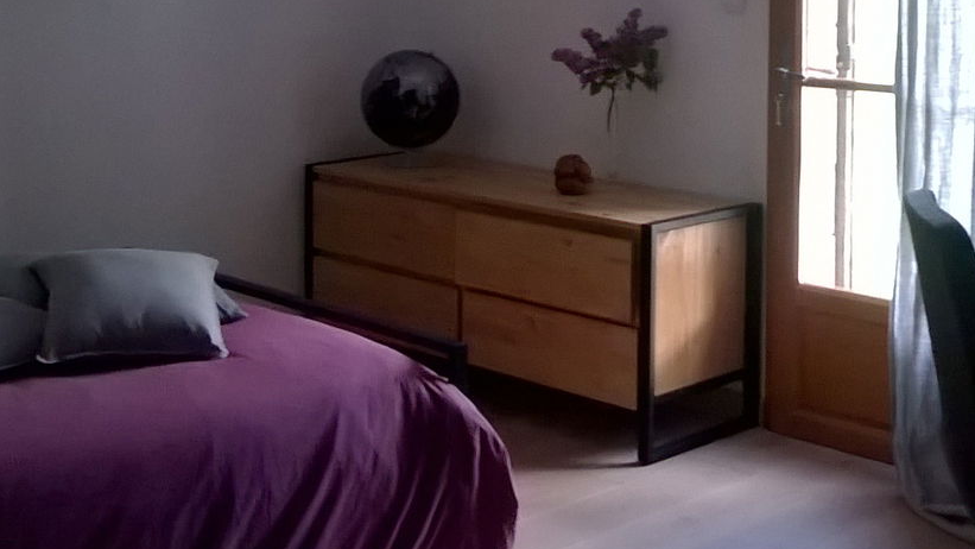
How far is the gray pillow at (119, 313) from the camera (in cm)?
360.0
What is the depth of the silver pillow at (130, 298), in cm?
360.0
